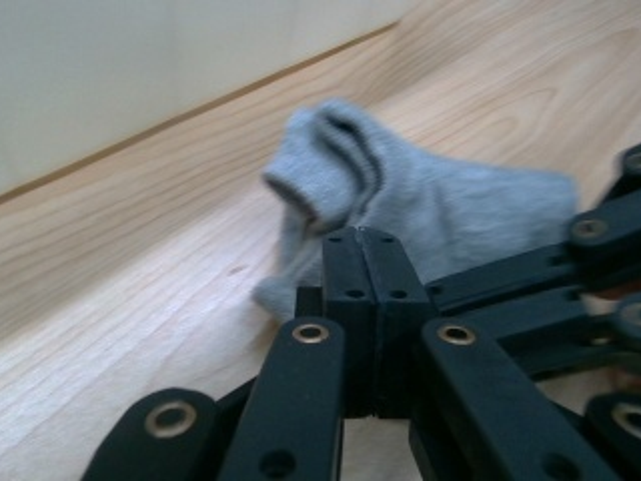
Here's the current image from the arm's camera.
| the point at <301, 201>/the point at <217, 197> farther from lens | The point at <217, 197> |
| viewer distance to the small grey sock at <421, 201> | 114 mm |
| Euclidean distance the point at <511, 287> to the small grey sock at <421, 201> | 34 mm |
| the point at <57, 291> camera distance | 117 mm |
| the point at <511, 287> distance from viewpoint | 89 mm |
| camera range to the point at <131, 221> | 135 mm |
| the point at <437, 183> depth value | 118 mm |
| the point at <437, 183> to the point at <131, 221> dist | 93 mm |
